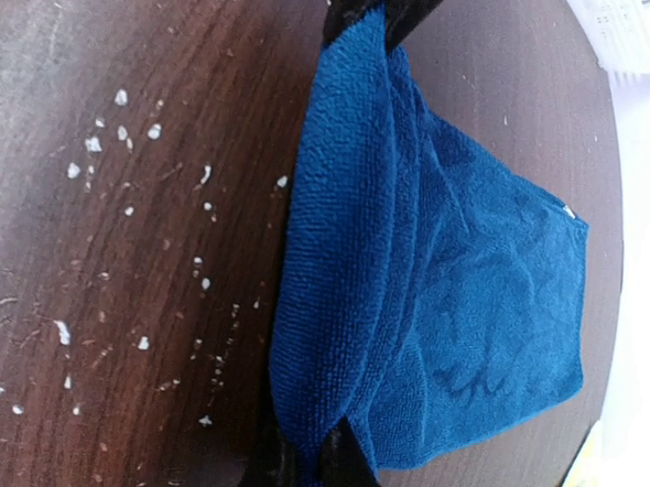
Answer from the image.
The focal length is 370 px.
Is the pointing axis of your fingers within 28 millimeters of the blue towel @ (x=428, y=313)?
No.

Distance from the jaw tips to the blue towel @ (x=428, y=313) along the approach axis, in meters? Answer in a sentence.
The fingertips would draw level with the blue towel @ (x=428, y=313) after a forward move of 0.049 meters.

